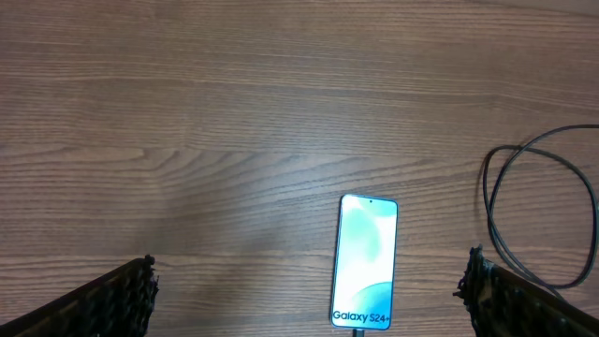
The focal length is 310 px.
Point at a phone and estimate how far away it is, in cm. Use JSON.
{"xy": [365, 262], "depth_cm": 37.4}
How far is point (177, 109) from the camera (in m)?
0.375
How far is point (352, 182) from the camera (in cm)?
39.6
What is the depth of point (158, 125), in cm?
36.8
